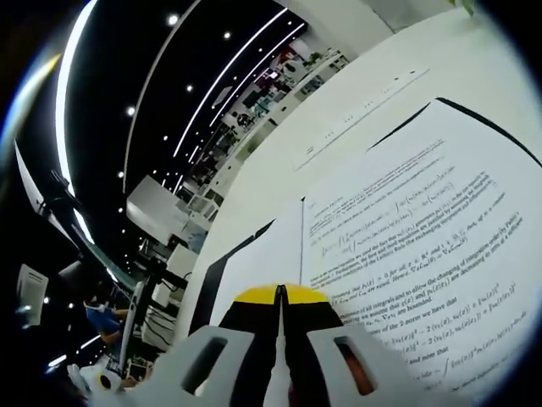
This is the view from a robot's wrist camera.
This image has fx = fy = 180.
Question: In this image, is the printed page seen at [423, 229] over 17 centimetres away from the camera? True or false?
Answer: false

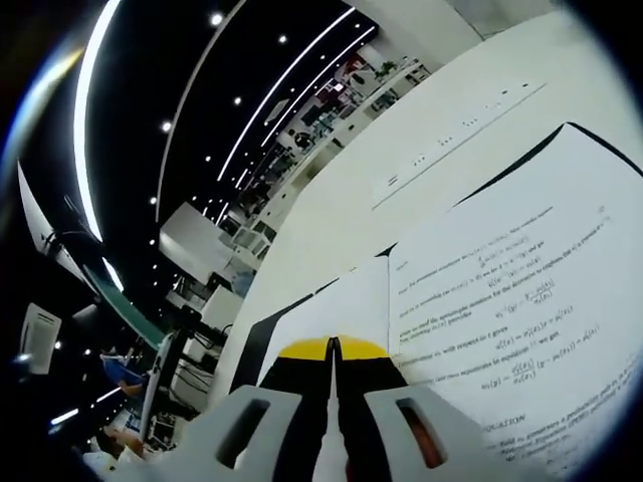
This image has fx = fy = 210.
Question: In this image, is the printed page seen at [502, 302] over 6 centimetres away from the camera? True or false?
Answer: true

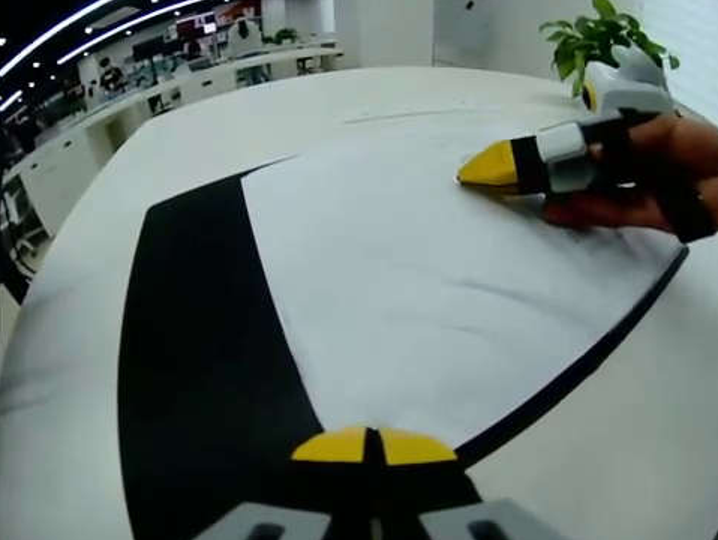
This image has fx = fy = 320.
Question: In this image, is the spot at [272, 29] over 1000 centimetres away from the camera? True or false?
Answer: false

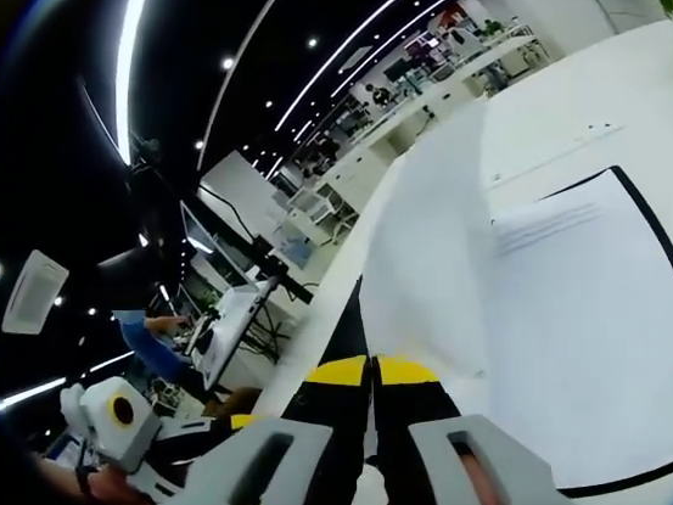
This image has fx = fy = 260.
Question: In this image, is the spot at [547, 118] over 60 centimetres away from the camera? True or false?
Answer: false

